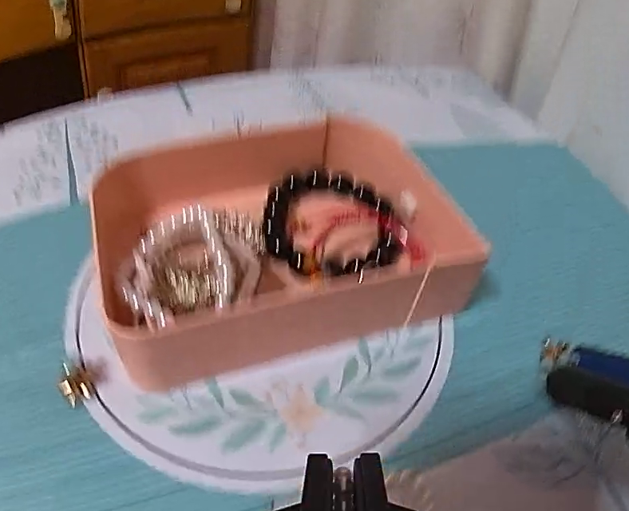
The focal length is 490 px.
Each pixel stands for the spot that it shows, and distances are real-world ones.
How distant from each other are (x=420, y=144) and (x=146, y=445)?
301 millimetres

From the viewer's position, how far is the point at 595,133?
393 millimetres

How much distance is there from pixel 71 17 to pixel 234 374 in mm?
819

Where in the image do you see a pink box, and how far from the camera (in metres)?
(304, 332), 0.218 metres

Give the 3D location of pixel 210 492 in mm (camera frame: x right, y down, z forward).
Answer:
(-43, 94, 179)

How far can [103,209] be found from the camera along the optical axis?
239mm

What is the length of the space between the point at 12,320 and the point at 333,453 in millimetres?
181

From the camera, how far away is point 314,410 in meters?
0.210

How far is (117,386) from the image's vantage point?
0.208 meters

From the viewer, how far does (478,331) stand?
0.254m

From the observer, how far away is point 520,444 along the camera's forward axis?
0.207 metres

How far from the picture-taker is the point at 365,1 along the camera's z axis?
2.053 feet

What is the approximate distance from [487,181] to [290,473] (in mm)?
267

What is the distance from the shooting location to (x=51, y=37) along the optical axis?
29.16 inches

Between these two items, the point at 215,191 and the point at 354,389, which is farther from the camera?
the point at 215,191

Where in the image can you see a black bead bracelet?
(336, 220)

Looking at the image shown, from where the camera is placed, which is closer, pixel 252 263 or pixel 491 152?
pixel 252 263

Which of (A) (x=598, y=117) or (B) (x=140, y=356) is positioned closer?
(B) (x=140, y=356)

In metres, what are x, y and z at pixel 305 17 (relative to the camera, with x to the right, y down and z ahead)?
(-0.018, -0.401, 0.758)
